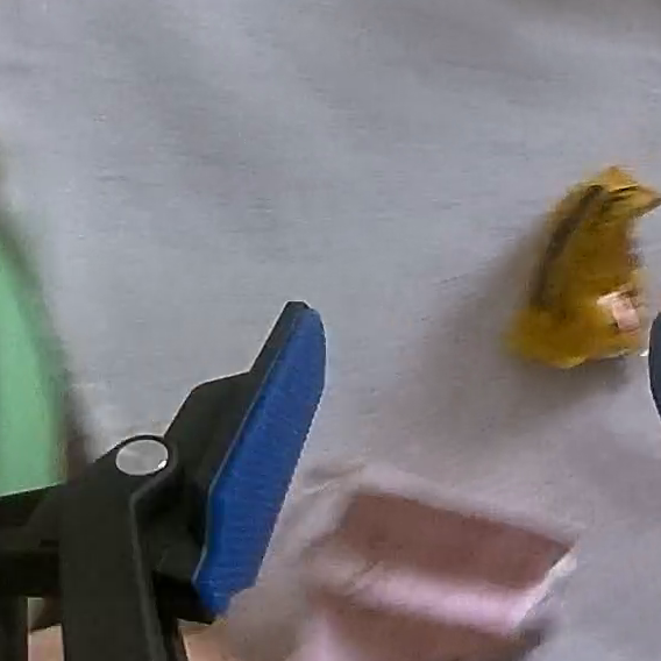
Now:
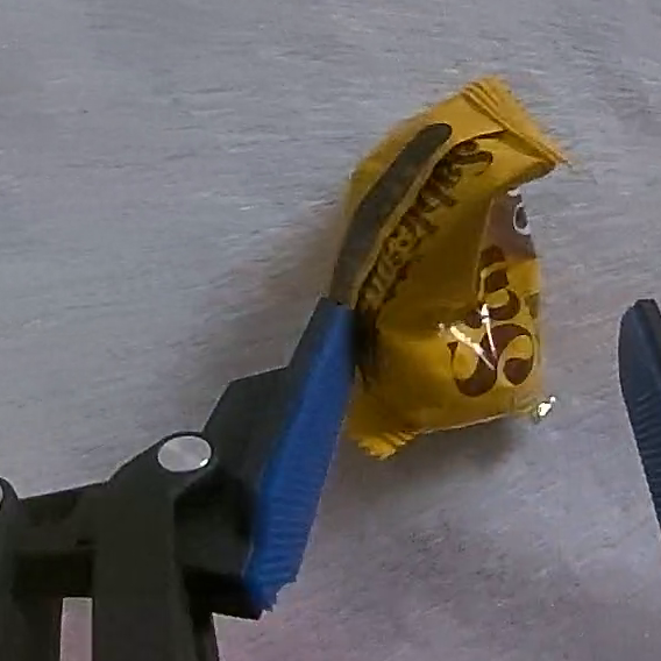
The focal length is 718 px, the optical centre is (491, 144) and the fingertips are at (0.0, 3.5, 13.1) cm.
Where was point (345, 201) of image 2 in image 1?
[535, 231]
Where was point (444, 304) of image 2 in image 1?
[606, 276]
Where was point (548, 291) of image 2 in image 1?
[644, 289]
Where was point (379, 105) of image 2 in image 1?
[538, 184]
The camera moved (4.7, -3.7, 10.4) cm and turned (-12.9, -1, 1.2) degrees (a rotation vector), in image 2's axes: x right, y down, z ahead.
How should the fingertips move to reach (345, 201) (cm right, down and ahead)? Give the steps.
In image 1: (535, 231)
Lens distortion: small
Corrected for the turn = (535, 231) rotated by (12.9, 1, -1.2) degrees = (548, 68)
Shift in x = 548 − 345 = 203 px
Pixels from centre = 548 − 491 = 57 px
Depth = (focal length × move right − pixels from centre × move ahead) ÷ shift = (718 × 4.7 − 57 × 10.4) ÷ 203 = (3374.6 − 592.8) ÷ 203 = 2781.8 ÷ 203 = 13.7 cm
Right of the camera = (x − centre x) × depth ÷ focal length = (345 − 491) × 13.7 ÷ 718 = -2.8 cm
Down from the camera = (y − centre y) × depth ÷ focal length = (201 − 144) × 13.7 ÷ 718 = 1.1 cm
From the fingertips = (right, down, depth) − fingertips = (-2.8, 1.1, 13.7) − (0.0, 3.5, 13.1) = (-2.8, -2.4, 0.6) cm
Between the fingers? no
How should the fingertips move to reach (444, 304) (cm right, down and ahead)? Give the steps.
In image 1: (606, 276)
Lens distortion: small
Corrected for the turn = (606, 276) rotated by (12.9, 1, -1.2) degrees = (618, 110)
Shift in y = 110 − 304 = -194 px
Pixels from centre = 110 − 144 = -34 px
Depth = (focal length × move down − pixels from centre × move ahead) ÷ shift = (718 × (-3.7) − (-34) × 10.4) ÷ (-194) = (-2656.6 − (-353.6)) ÷ (-194) = -2303 ÷ (-194) = 11.9 cm
Right of the camera = (x − centre x) × depth ÷ focal length = (444 − 491) × 11.9 ÷ 718 = -0.8 cm
Down from the camera = (y − centre y) × depth ÷ focal length = (304 − 144) × 11.9 ÷ 718 = 2.7 cm
From the fingertips = (right, down, depth) − fingertips = (-0.8, 2.7, 11.9) − (0.0, 3.5, 13.1) = (-0.8, -0.8, -1.2) cm
Between the fingers? maybe
